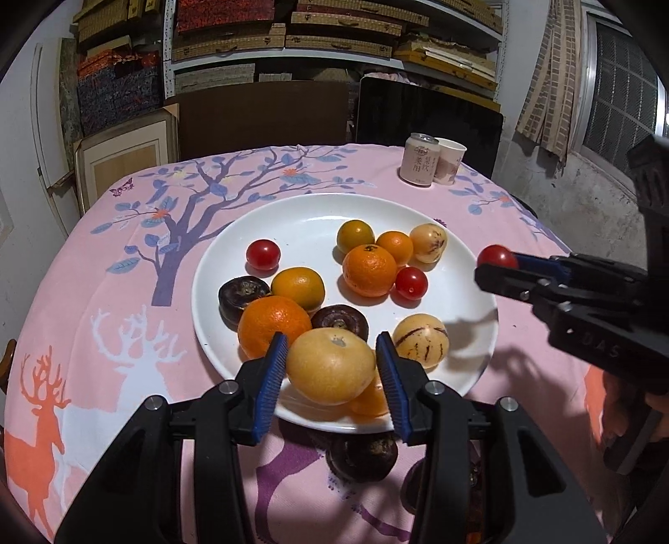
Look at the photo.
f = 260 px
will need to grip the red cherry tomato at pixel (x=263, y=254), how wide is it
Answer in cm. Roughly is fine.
The red cherry tomato at pixel (x=263, y=254): about 3 centimeters.

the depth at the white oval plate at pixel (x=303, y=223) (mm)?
The depth is 282 millimeters.

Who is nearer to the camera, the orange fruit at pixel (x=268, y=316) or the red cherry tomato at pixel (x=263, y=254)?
The orange fruit.

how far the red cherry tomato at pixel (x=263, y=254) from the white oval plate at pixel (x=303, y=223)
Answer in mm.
Around 80 millimeters, point to point.

